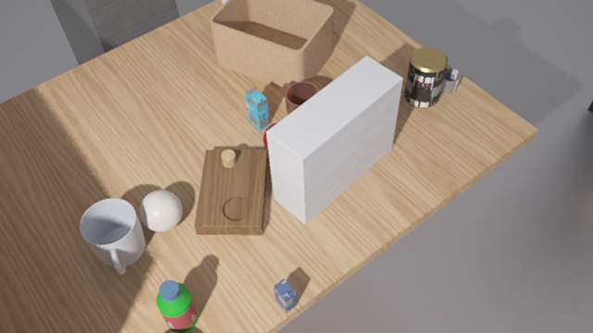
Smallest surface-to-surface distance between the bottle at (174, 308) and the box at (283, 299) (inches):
5.1
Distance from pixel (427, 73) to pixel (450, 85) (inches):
4.3
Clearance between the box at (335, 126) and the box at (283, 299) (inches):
5.3
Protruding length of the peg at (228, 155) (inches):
0.9
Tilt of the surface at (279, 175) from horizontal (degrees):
90
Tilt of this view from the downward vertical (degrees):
37
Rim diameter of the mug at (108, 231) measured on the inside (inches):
3.5
